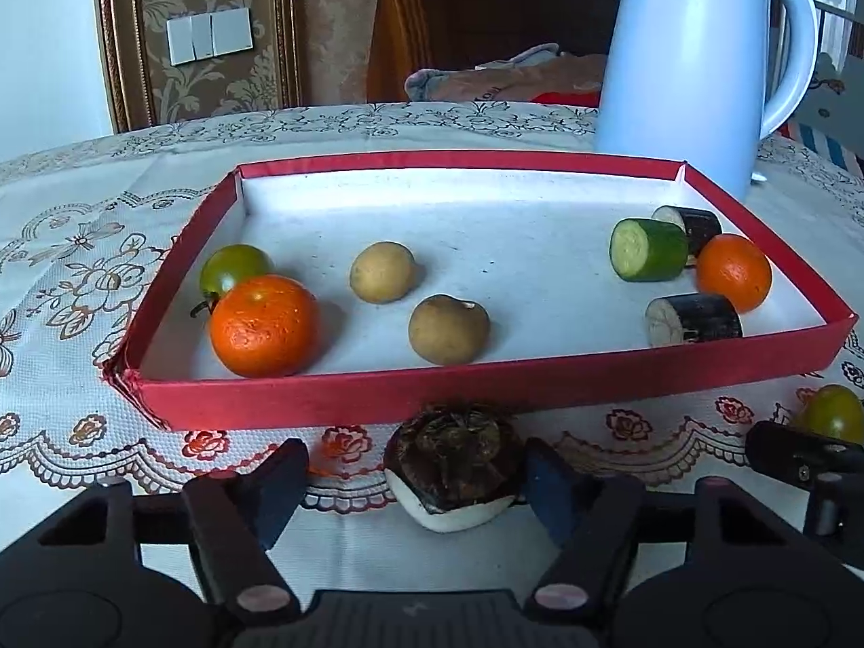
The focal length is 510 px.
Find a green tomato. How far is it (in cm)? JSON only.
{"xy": [228, 266], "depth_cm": 20.9}
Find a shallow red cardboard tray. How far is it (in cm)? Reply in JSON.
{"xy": [552, 383], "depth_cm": 16.7}
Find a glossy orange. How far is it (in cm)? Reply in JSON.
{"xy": [262, 327], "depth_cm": 17.8}
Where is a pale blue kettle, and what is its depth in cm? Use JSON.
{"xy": [684, 79], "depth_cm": 30.8}
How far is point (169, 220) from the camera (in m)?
0.318
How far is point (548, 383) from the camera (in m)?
0.167
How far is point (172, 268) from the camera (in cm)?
21.1
